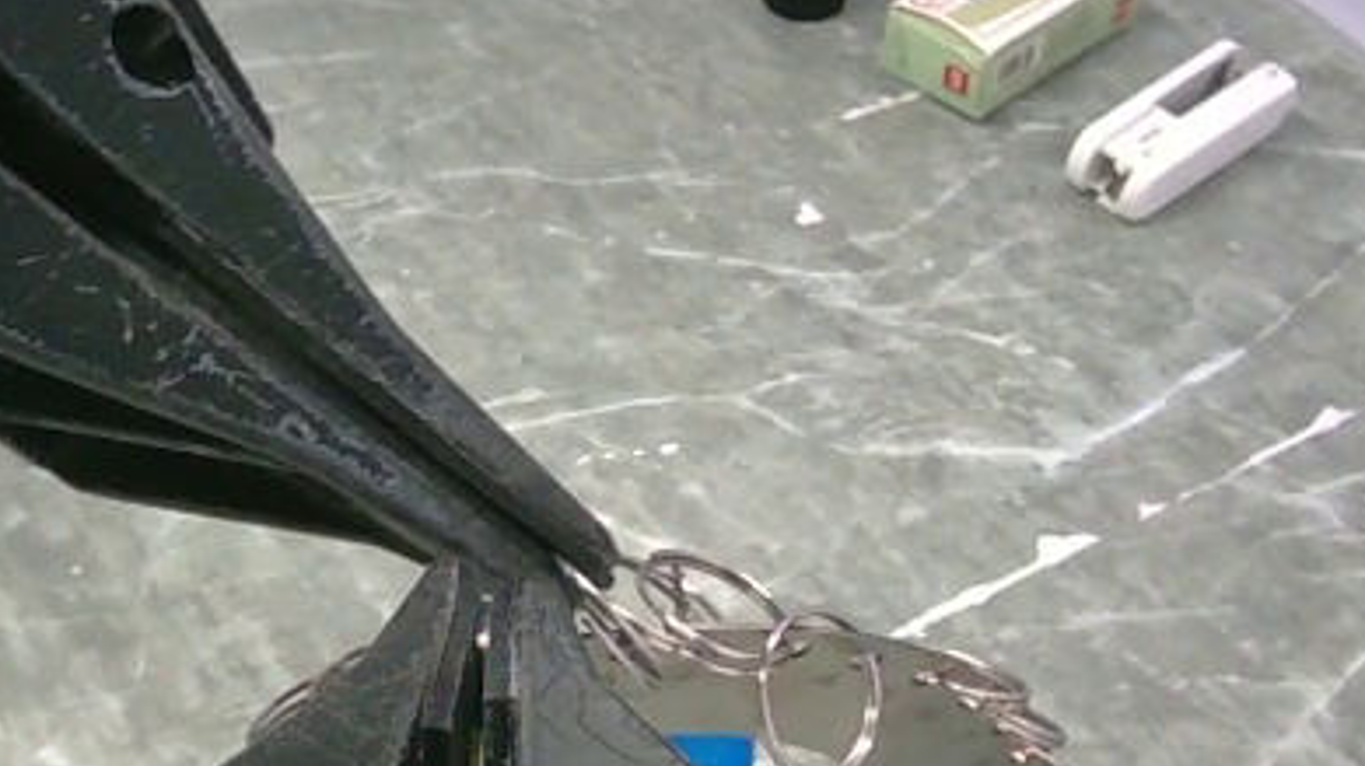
Operator: How wide is the white stapler at pixel (1209,106), so I know how far to open the claw? (Unit: meters) Answer in JSON.
Robot: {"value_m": 0.043}
Operator: Need depth of the white stapler at pixel (1209,106) from the camera. (Unit: meters) Answer in JSON.
Robot: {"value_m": 0.559}
